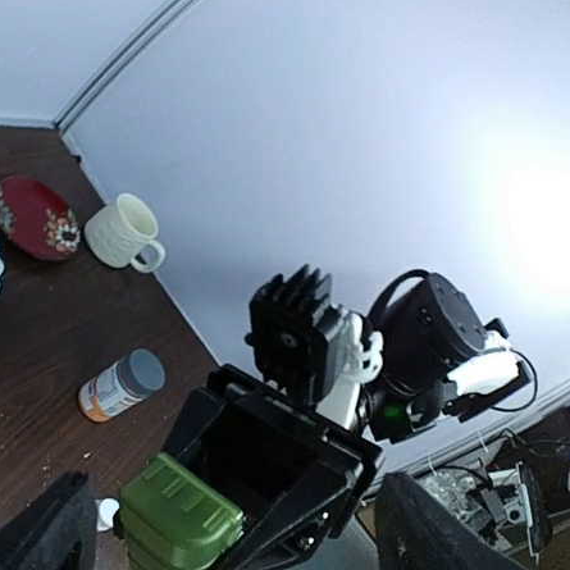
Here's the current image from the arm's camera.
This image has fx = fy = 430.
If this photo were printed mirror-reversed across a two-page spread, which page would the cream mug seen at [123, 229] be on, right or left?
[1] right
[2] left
[1] right
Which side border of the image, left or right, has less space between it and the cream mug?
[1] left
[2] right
[1] left
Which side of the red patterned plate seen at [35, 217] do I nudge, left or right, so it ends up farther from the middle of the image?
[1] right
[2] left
[1] right
